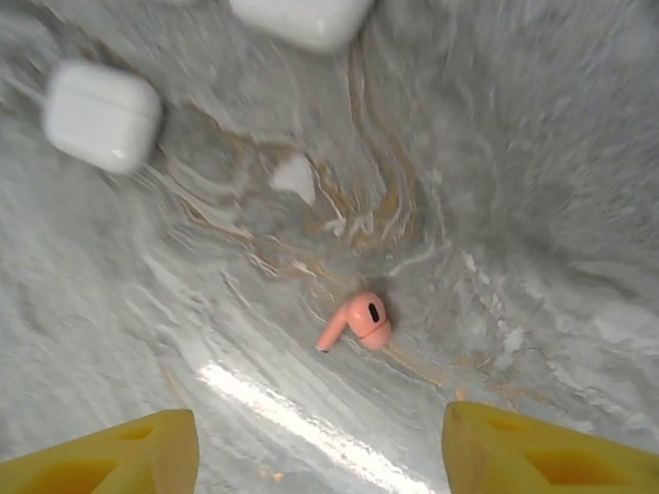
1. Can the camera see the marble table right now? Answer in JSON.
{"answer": true}
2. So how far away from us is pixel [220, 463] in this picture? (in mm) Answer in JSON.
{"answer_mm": 207}
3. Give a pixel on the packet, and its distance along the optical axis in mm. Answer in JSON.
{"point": null, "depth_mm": null}
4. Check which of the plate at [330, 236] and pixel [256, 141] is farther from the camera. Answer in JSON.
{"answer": null}
